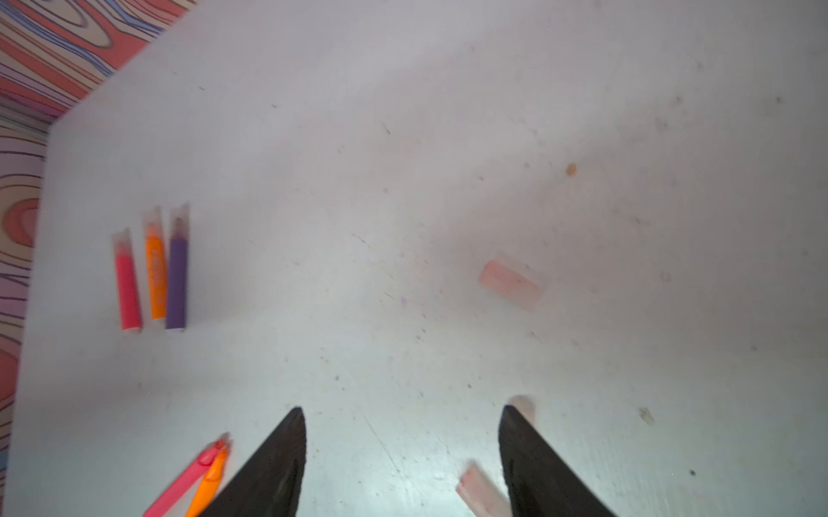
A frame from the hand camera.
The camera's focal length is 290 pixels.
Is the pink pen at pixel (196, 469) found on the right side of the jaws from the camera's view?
No

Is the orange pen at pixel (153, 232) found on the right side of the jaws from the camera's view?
No

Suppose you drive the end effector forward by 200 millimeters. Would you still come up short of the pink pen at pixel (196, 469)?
No

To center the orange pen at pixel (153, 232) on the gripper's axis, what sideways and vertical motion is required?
Left: 291 millimeters, then down: 45 millimeters

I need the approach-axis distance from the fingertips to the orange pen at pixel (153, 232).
269 millimeters

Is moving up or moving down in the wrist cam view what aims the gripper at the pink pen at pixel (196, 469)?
Down

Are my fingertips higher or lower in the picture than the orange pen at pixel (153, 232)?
Lower

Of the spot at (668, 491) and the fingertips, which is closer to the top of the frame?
The fingertips

